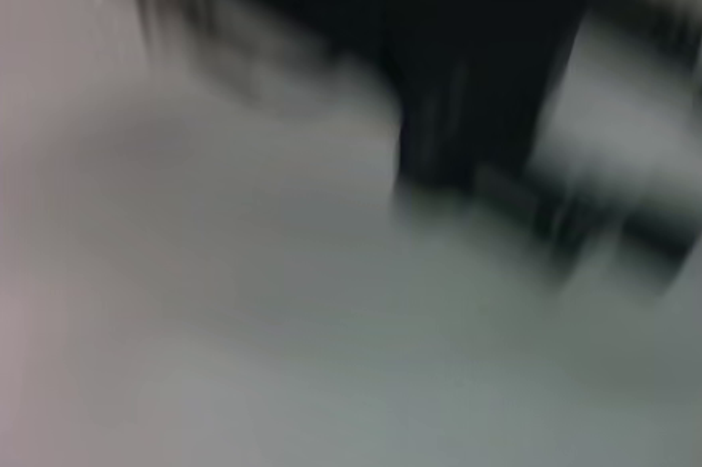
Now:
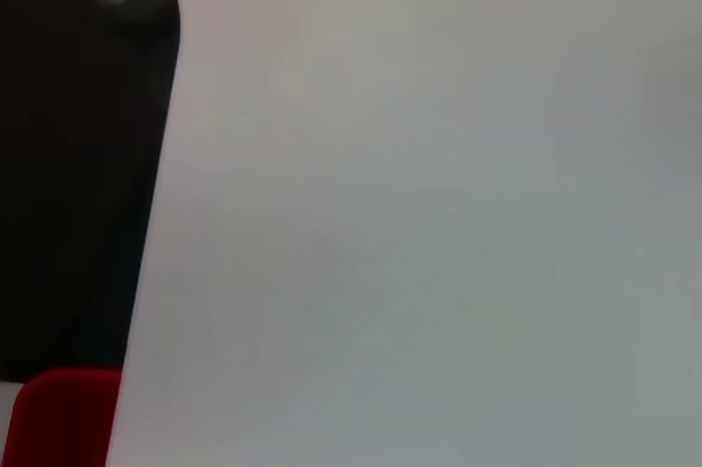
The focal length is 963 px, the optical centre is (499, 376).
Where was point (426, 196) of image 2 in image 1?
out of view
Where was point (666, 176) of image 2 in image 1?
out of view
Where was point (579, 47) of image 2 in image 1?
[372, 461]
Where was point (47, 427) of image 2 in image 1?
out of view
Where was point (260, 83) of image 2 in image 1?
out of view
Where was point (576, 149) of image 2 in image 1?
out of view
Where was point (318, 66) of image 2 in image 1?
out of view
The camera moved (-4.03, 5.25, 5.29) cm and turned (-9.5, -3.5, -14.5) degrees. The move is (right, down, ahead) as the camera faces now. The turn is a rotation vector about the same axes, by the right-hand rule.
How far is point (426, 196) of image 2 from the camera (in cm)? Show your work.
Match in image 1: out of view, so can't triangulate
Estimated depth ≈ 23.5 cm
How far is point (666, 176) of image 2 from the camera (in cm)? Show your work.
Match in image 1: out of view, so can't triangulate
Estimated depth ≈ 23.4 cm
